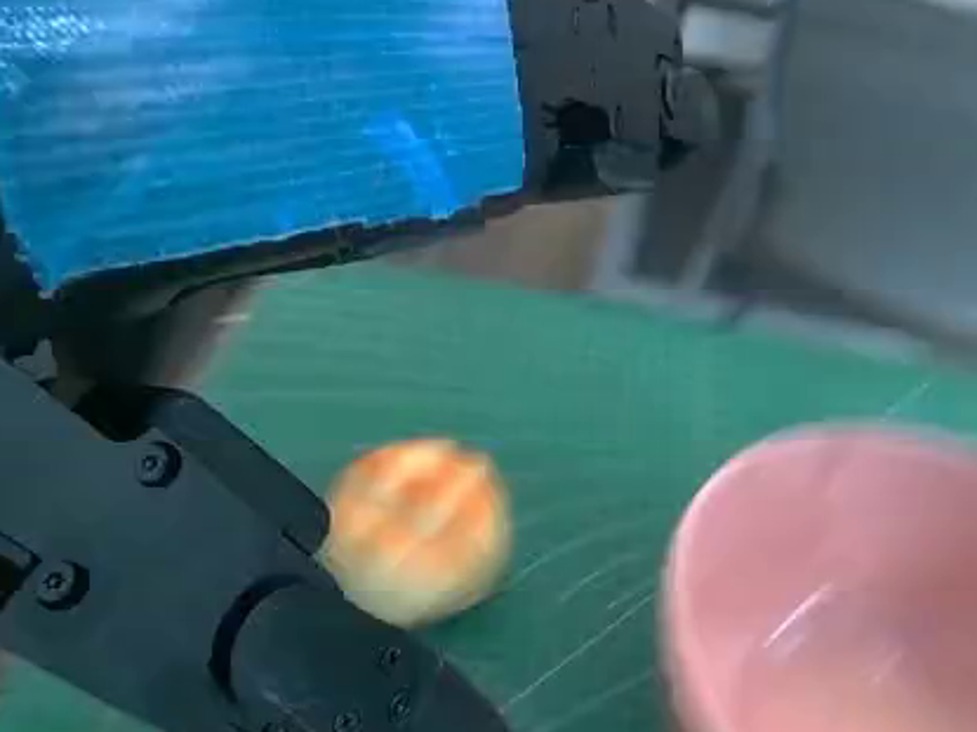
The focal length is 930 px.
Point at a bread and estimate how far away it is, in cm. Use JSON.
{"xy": [417, 547], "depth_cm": 35.6}
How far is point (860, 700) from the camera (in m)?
0.367
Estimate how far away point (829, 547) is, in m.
0.378
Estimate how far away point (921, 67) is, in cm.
98.1
